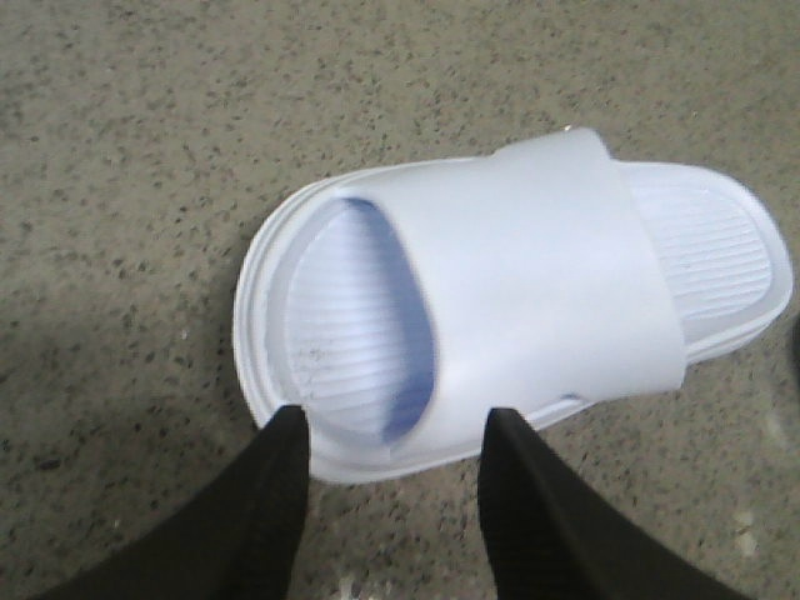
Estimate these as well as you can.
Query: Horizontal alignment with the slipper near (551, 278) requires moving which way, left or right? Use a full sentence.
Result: To reach the slipper near (551, 278), the hand has to go right.
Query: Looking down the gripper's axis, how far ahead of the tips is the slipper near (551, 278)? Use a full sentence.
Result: Along the gripper's pointing direction, the slipper near (551, 278) lies ahead of the fingertips by 0.069 m.
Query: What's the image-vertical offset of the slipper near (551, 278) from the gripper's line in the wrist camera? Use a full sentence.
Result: Seen from the wrist camera, the slipper near (551, 278) sits off the gripper axis vertically, at 0.008 m up.
